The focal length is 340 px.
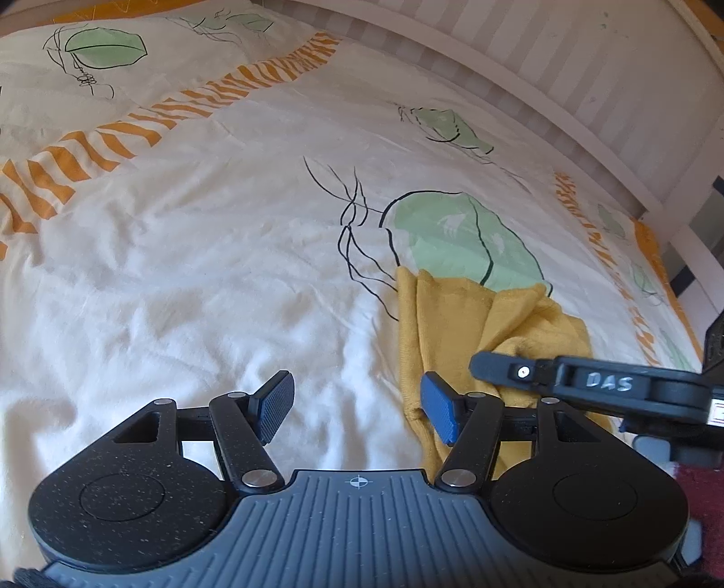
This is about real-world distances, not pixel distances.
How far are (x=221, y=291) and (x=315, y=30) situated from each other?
3.185 feet

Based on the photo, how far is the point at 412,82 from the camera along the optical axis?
2.614 ft

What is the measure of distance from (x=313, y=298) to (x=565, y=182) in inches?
39.80

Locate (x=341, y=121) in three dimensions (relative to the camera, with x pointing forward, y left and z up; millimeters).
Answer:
(485, 26, 289)

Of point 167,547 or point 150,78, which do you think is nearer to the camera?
point 167,547

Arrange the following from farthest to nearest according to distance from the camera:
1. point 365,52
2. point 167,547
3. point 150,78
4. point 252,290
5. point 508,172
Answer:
point 365,52, point 508,172, point 150,78, point 252,290, point 167,547

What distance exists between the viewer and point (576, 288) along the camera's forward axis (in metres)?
0.442

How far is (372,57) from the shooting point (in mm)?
771

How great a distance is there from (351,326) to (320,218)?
0.119 m

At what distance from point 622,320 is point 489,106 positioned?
79.5 cm

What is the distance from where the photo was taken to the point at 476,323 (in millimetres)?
282

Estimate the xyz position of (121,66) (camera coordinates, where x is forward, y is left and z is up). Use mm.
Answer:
(312, 354, 352)

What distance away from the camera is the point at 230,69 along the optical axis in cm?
47.3

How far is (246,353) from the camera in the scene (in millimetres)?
186

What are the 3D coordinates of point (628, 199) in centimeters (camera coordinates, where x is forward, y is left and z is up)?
(95.7, -106.8, 40.4)

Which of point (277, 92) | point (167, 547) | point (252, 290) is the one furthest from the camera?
point (277, 92)

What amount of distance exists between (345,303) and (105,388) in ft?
0.562

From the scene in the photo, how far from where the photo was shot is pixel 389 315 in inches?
10.18

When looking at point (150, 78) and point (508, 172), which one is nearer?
point (150, 78)

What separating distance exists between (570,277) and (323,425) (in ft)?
1.521

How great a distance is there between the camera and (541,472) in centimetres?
5.7

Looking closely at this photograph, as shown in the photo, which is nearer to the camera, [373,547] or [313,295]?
[373,547]

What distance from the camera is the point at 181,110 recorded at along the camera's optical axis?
1.096 feet
